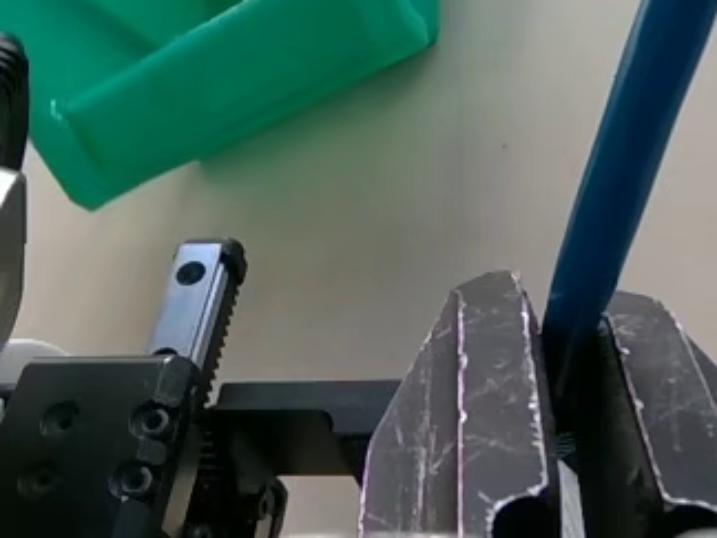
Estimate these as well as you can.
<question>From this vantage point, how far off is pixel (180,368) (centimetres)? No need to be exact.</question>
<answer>15 cm</answer>
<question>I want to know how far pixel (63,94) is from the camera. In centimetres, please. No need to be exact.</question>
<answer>26 cm</answer>
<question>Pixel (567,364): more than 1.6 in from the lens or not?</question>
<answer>Yes</answer>
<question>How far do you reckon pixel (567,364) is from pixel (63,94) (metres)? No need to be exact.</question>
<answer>0.21 m</answer>
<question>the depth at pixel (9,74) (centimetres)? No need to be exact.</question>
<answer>16 cm</answer>
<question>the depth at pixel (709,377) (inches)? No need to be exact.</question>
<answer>3 in</answer>
